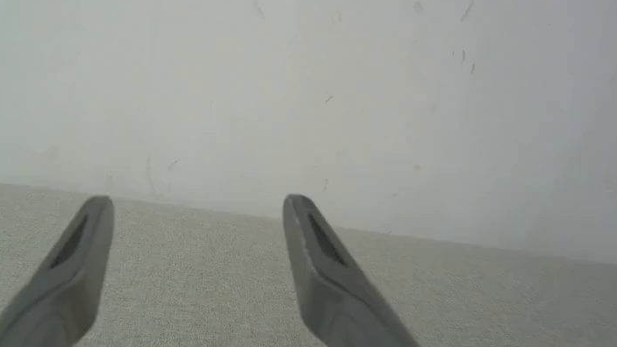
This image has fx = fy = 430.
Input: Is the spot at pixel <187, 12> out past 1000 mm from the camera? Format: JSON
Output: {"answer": false}
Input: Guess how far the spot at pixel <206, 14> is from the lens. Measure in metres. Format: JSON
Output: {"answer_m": 0.537}
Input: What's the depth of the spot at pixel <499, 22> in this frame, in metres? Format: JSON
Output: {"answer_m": 0.611}
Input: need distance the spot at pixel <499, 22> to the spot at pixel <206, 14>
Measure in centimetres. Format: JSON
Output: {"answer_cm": 37.7}
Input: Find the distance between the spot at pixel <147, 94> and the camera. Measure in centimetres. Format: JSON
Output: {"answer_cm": 56.5}
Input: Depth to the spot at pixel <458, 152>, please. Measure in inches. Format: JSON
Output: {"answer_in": 26.8}
